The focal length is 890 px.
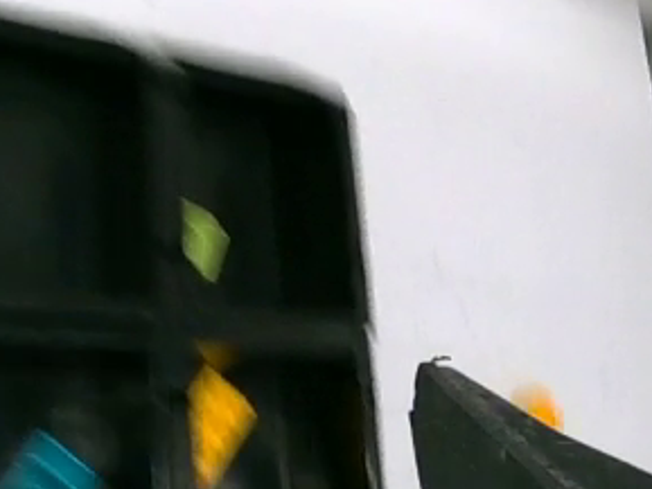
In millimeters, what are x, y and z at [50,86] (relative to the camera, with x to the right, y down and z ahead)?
(-156, -90, 490)

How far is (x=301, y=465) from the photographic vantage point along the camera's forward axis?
52.2 centimetres

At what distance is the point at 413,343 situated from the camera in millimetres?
626

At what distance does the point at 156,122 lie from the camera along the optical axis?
0.47 meters

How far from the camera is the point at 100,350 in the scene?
1.319 feet

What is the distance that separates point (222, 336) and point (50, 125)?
0.17 m

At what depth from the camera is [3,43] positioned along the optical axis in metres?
0.45

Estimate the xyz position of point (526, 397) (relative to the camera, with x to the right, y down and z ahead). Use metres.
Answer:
(0.147, 0.114, 0.679)

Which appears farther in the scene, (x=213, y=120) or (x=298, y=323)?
(x=213, y=120)

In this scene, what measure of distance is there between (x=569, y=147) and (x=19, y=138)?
1.647 feet

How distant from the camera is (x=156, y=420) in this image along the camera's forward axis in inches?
16.37

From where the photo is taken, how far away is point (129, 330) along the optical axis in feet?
1.35

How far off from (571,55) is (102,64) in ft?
1.70

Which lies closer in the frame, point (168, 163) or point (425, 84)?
point (168, 163)

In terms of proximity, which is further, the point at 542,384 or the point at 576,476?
the point at 542,384

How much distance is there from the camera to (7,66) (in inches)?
18.43

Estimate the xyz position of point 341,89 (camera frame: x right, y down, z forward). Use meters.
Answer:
(0.010, -0.114, 0.664)

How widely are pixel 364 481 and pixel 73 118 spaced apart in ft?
0.87

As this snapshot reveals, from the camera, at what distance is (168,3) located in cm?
58.9

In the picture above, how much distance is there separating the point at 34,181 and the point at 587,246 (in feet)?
1.59

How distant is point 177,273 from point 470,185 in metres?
0.34

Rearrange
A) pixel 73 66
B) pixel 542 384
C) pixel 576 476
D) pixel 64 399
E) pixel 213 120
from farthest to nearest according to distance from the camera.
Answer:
pixel 542 384
pixel 213 120
pixel 73 66
pixel 64 399
pixel 576 476

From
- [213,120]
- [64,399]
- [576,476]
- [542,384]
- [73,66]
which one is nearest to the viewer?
[576,476]
